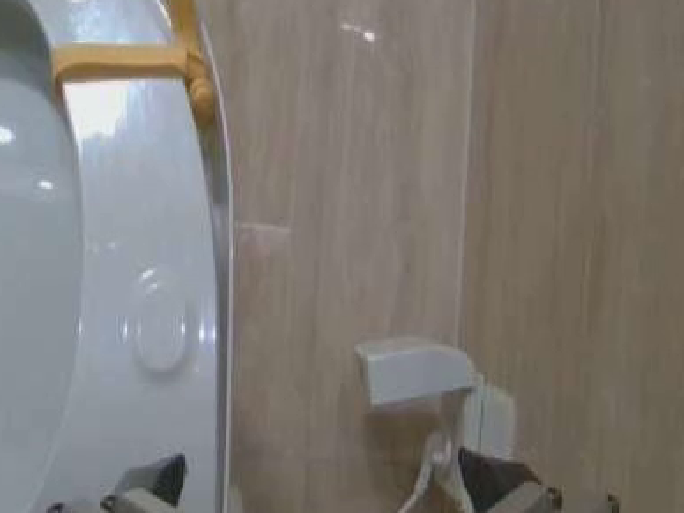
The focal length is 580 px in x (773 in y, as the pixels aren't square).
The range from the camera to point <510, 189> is 28.6 in.
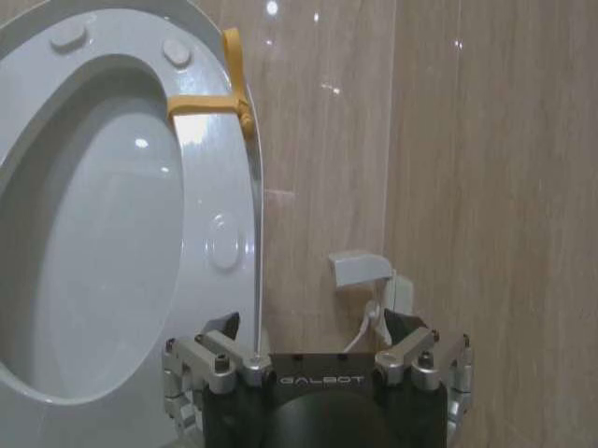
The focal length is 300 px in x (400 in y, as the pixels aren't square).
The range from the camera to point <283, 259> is 26.6 in.
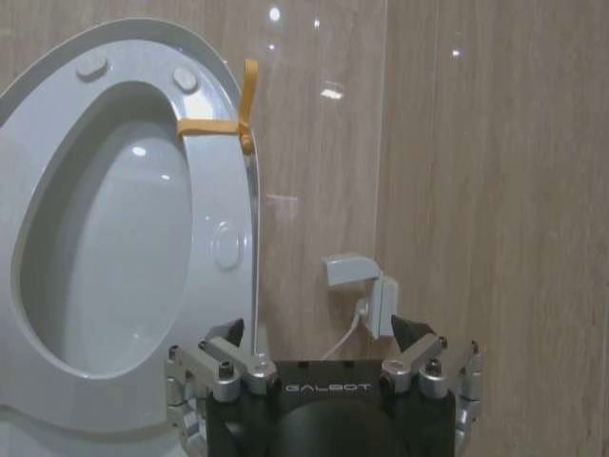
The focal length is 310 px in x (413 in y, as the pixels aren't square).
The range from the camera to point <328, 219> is 30.0 in.
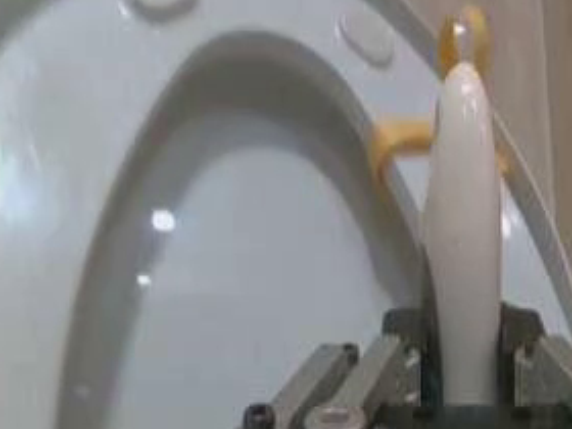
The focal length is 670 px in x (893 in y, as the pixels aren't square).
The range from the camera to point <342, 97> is 17.4 in.
